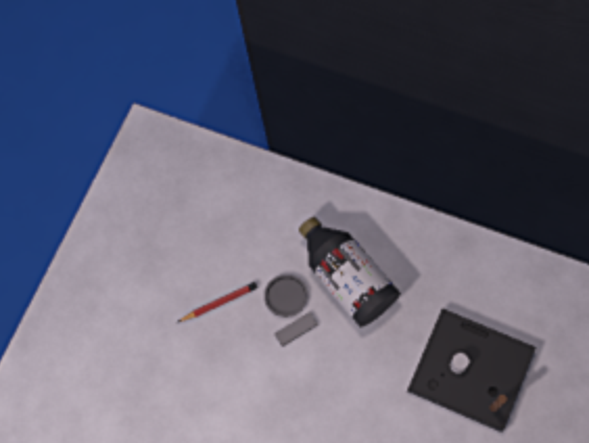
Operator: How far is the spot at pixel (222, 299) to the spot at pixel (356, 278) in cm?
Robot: Around 18 cm
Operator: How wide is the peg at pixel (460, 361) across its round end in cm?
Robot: Around 2 cm
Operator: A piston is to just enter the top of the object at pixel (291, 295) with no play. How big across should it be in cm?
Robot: Around 5 cm
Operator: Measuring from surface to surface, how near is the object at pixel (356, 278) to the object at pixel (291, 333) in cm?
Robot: Around 4 cm
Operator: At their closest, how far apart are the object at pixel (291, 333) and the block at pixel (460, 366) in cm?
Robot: Around 14 cm
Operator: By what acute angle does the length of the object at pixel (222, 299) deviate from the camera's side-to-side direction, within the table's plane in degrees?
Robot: Around 25 degrees
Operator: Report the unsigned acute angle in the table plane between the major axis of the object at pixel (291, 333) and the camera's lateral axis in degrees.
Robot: Around 31 degrees
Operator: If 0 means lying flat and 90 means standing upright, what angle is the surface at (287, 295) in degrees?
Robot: Around 0 degrees
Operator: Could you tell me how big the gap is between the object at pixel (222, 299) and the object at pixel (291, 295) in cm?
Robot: Around 1 cm
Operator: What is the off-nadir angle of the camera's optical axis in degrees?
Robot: Around 22 degrees
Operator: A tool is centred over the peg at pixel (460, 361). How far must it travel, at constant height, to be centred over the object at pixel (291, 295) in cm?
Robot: Around 24 cm
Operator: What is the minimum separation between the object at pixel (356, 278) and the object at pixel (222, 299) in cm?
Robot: Around 7 cm
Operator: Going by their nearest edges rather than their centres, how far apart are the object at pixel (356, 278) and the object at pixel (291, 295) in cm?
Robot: Around 2 cm
